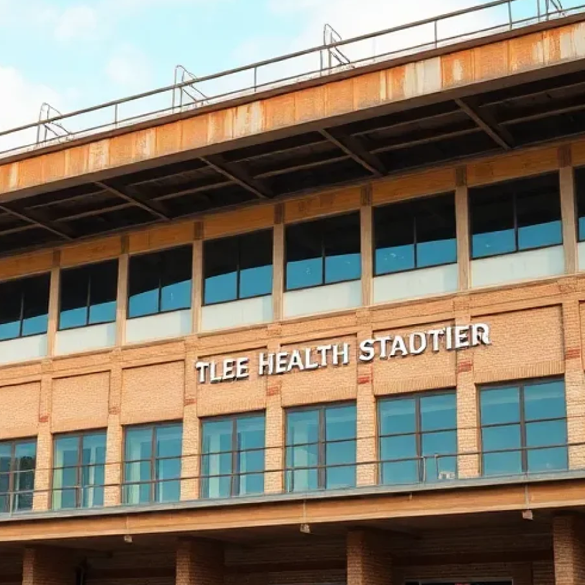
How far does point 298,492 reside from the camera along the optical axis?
28086 millimetres

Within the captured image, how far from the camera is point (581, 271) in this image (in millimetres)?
28072

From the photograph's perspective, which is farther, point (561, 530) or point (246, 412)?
point (246, 412)

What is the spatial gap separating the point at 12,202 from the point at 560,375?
52.5ft

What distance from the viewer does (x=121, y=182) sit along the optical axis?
32.6 m

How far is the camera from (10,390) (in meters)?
35.6

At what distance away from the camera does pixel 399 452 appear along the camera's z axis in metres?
29.2

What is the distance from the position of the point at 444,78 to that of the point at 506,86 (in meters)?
1.42

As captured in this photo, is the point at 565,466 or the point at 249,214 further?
the point at 249,214

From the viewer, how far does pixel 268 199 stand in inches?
1281

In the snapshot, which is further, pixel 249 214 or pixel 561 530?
pixel 249 214

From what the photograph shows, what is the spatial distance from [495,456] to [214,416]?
8007 mm

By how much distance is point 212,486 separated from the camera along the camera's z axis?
31300 millimetres

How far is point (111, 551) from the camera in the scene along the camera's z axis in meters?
34.7

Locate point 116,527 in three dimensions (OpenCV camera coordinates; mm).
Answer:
(-4535, 6063, 30690)

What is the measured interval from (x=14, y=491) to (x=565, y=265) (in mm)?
16975

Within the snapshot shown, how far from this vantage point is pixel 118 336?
112ft

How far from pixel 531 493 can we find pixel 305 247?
984 cm

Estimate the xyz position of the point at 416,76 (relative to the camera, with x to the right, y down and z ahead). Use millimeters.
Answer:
(2797, -4883, 27646)

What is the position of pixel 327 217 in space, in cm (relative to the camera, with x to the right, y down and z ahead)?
(91, -196, 3191)

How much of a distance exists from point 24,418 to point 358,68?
14605 mm
